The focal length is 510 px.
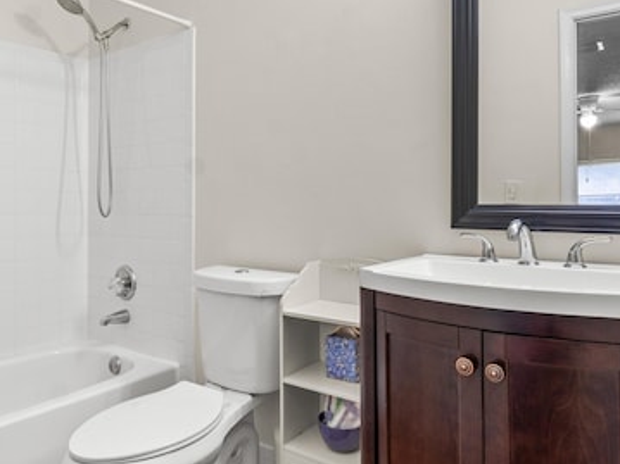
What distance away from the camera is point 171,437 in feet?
4.64

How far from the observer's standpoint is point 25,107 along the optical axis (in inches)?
91.8

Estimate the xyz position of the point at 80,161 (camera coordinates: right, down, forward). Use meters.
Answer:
(-1.17, -0.36, 2.55)

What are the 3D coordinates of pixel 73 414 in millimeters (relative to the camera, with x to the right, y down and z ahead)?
(-850, 654, 1839)

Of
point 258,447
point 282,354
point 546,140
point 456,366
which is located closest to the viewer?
point 456,366

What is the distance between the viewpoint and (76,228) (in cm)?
255

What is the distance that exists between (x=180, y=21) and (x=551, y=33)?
143 centimetres

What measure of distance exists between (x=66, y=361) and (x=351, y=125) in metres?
1.77

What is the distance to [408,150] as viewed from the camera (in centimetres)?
157

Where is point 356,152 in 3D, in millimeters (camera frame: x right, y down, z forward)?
(155, -267, 1678)

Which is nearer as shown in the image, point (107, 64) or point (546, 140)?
point (546, 140)

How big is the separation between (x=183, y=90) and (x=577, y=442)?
188 cm

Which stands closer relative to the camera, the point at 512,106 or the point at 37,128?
the point at 512,106

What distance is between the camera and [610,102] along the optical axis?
1.27 meters

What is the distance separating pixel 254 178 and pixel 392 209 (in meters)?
0.60

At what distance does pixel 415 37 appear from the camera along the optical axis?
154 cm

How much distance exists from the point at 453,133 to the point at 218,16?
1138mm

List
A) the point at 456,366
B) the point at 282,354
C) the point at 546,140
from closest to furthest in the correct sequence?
the point at 456,366, the point at 546,140, the point at 282,354

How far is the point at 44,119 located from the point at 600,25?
231cm

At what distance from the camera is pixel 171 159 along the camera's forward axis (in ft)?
7.26

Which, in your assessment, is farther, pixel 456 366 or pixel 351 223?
pixel 351 223

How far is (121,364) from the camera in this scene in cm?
229

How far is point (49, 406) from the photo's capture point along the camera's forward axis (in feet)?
5.88
